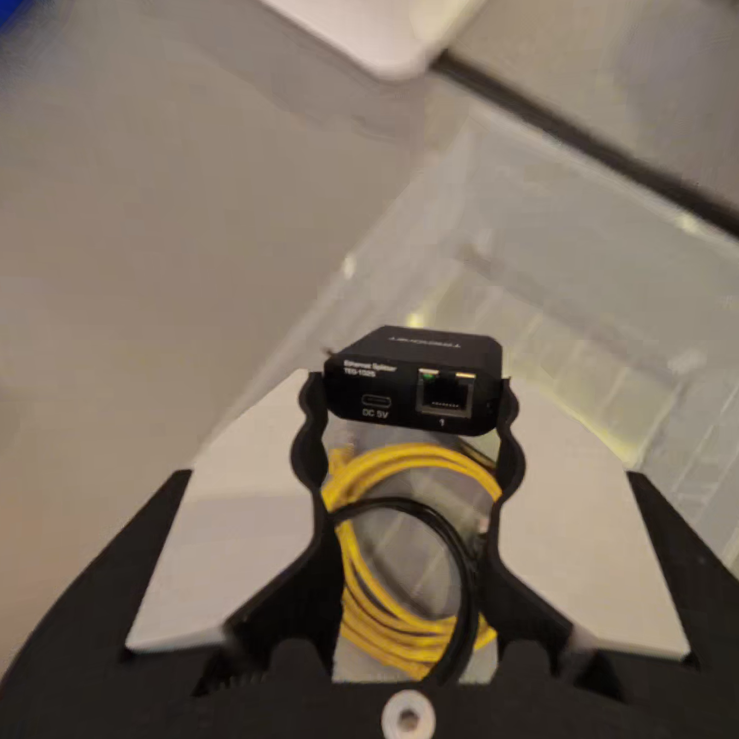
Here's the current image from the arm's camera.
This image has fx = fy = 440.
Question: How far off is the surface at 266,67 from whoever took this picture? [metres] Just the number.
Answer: 0.389

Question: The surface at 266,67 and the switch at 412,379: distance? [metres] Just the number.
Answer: 0.365

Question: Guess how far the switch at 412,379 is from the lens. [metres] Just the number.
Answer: 0.127

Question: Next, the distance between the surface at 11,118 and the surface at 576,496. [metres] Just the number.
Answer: 0.507

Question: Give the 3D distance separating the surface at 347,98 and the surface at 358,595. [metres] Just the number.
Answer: 0.366

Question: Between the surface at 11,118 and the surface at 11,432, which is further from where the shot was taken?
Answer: surface at 11,118

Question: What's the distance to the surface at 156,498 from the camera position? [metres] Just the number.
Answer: 0.085

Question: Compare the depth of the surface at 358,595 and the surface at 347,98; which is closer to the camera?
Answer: surface at 358,595

